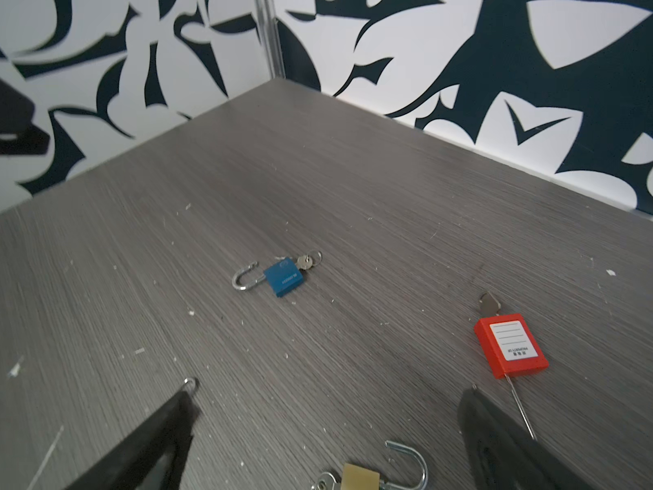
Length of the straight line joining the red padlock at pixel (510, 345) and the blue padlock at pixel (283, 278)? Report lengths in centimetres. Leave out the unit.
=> 22.4
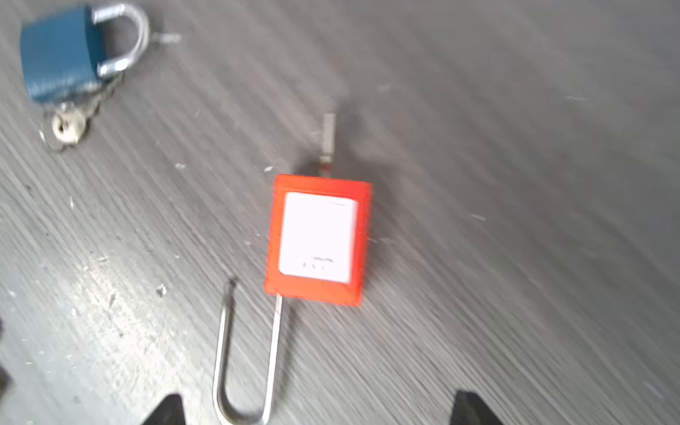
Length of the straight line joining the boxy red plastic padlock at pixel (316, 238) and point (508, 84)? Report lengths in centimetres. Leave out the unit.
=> 10.5
